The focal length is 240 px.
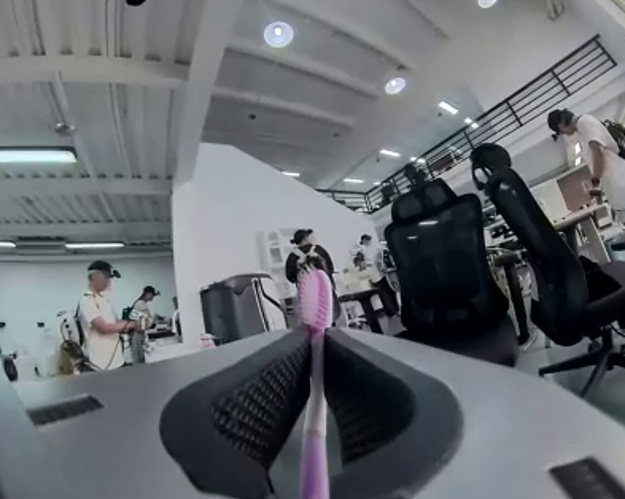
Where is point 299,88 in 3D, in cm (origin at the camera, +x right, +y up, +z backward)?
(-39.0, 460.5, -592.4)

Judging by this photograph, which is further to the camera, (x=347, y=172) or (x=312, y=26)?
(x=347, y=172)

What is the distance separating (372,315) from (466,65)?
7.042m

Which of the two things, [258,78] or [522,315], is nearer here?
[522,315]

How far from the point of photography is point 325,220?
192.34 inches

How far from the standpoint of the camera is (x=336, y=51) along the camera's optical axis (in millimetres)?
4933

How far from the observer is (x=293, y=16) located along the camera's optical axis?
382.1 centimetres

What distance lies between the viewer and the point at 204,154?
144.95 inches

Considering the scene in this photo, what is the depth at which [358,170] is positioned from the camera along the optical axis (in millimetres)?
8925

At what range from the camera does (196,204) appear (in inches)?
115.93

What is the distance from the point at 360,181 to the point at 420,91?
13.541 feet

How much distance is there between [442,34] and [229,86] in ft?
19.877

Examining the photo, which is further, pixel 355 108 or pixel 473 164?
pixel 355 108

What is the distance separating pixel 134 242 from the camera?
4.486 metres

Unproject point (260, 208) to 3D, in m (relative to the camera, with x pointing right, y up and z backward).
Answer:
(-0.908, 0.685, -4.047)

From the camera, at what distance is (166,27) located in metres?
1.118

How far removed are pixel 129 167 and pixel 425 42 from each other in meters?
7.397
